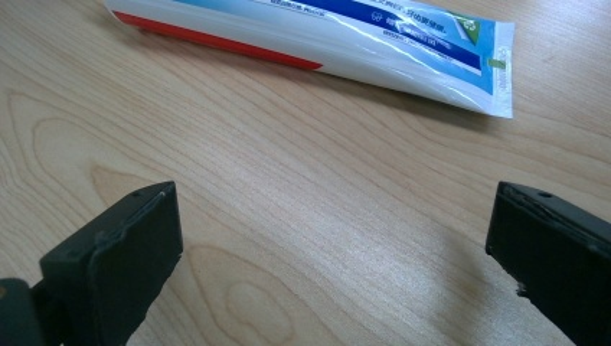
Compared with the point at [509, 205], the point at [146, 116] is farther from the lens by 66 millimeters.
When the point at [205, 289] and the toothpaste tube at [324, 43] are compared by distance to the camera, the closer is the point at [205, 289].
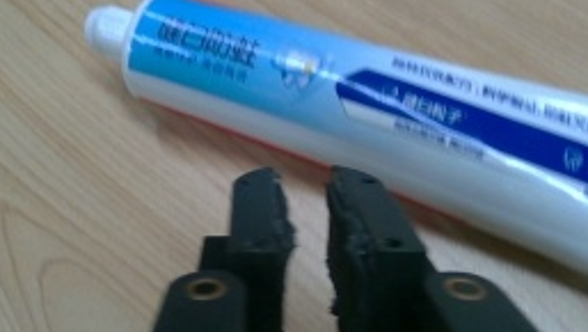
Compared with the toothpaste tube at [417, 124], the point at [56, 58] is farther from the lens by 63 millimeters.
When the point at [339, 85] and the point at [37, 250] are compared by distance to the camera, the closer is the point at [339, 85].
